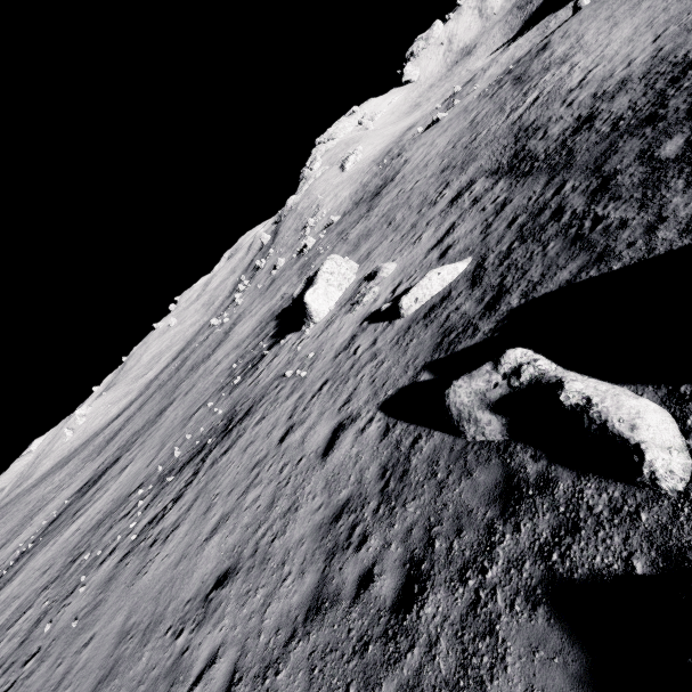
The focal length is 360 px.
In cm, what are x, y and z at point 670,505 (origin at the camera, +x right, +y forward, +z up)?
(359, 409, -177)

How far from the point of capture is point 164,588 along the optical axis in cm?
1091

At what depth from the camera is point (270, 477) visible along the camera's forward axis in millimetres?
11666

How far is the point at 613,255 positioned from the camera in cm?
799

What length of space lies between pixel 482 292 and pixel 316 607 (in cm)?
910

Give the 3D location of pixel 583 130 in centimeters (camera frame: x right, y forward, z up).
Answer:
(982, 1536, 894)

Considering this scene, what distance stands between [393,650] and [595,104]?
22.0 metres

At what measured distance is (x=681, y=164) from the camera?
8726mm

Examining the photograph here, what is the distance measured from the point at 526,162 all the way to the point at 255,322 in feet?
100

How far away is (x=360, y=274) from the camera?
79.1 ft

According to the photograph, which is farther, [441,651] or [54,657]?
[54,657]

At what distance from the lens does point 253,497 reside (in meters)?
11.4

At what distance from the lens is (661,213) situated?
311 inches

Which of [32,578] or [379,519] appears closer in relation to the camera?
[379,519]

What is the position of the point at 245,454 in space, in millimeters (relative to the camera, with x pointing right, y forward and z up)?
(-4005, 14399, -4302)

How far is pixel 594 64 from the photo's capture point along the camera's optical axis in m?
22.4

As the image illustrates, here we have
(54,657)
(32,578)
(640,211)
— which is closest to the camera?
(640,211)

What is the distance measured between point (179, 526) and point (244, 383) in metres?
10.5

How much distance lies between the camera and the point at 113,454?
1484 inches

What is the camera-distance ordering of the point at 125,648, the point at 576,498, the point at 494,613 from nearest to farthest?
the point at 494,613 → the point at 576,498 → the point at 125,648

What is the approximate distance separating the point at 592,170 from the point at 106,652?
2086cm

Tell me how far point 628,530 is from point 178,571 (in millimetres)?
11920
